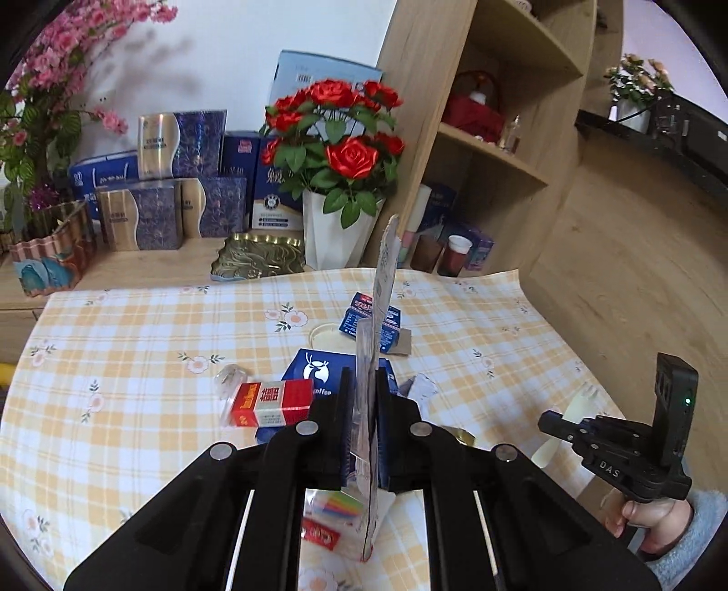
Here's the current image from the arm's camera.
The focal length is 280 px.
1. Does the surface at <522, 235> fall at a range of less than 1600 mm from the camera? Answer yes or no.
Yes
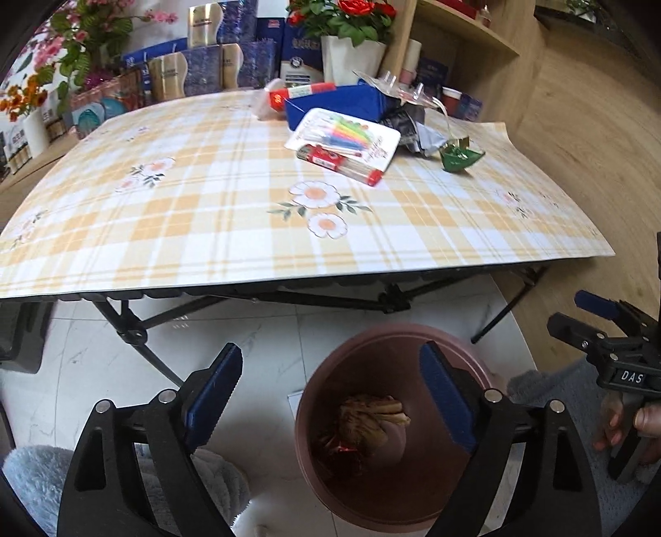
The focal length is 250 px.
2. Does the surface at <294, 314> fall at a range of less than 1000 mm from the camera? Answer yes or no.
Yes
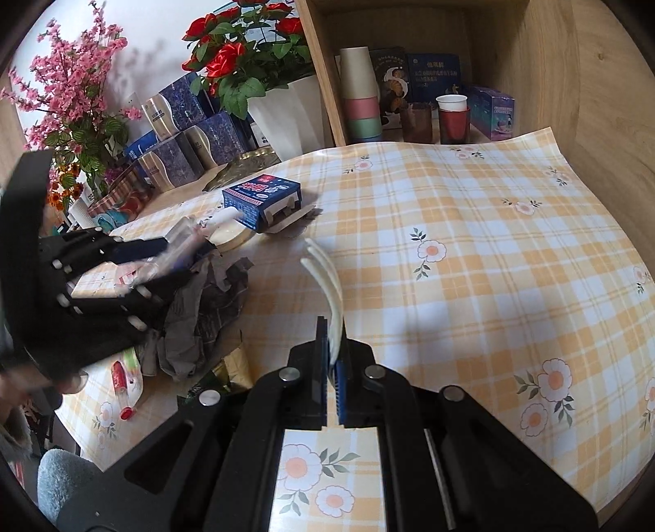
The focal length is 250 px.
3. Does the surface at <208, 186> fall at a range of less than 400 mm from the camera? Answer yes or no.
No
